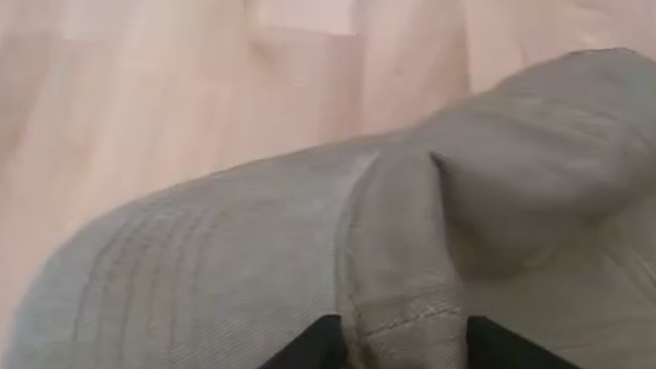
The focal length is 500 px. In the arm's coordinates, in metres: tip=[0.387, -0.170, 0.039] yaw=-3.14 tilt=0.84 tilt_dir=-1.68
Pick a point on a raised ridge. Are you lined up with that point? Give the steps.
Raised ridge: pixel (395, 320)
Where the gripper would land if lowered straight down: (406, 342)
Error right in the picture ≈ -0.005 m
Error up in the picture ≈ -0.001 m
Picture right, in the arm's axes = (cos(yaw), sin(yaw)) = (cos(-3.14), sin(-3.14)) = (-1.000, -0.002)
Picture up, in the arm's axes = (-sin(yaw), cos(yaw)) = (0.002, -1.000)
Move = error right · picture right + error up · picture up = -0.005 · (-1.000, -0.002) + (-0.001) · (0.002, -1.000) = (0.005, 0.001) m
Goal = tip + move = (0.387, -0.170) + (0.005, 0.001) = (0.392, -0.169) m
Distance to move = √(0.005² + 0.001²) = 0.005 m
Lined up (within 0.02 m)? 0.005 < 0.02, so yes
